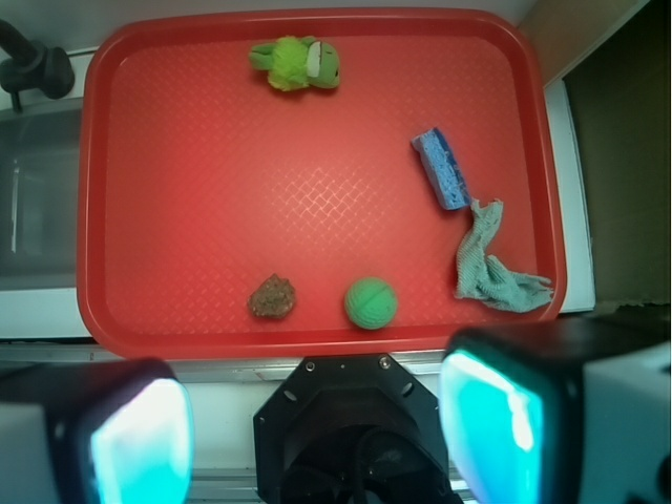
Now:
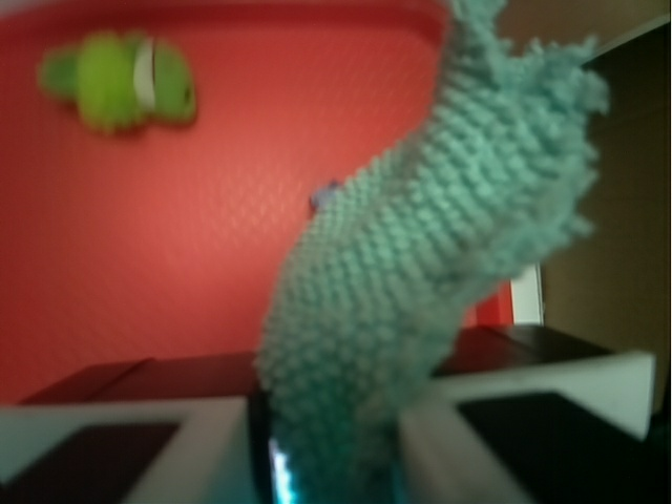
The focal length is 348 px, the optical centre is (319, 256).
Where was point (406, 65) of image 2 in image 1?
[478, 60]
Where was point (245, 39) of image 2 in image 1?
[372, 42]
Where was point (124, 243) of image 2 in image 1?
[289, 162]
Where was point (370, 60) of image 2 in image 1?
[452, 56]
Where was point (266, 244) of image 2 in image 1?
[380, 168]
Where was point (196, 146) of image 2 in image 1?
[339, 105]
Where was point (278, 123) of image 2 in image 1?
[391, 93]
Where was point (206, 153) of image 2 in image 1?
[345, 110]
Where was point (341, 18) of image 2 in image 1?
[434, 30]
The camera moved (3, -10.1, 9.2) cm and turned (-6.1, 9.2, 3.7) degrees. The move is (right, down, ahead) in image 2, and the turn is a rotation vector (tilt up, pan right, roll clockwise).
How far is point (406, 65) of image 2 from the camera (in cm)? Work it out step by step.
In image 1: (478, 60)
Lens distortion: too large to triangulate
Depth by eye ≈ 21.0 cm
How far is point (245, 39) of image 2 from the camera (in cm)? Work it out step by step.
In image 1: (372, 42)
Lens distortion: too large to triangulate
Depth by eye ≈ 19.3 cm
